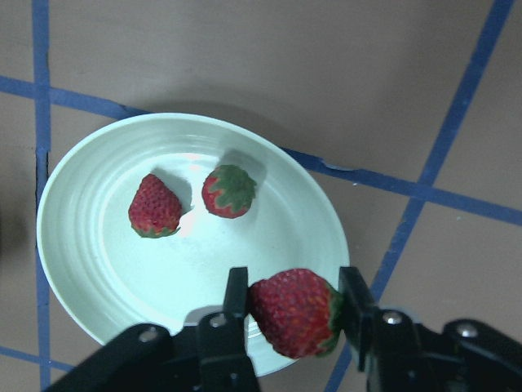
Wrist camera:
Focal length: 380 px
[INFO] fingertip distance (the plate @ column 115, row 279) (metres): 0.167
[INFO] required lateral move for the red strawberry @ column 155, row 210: left
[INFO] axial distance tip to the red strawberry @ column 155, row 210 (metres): 0.069
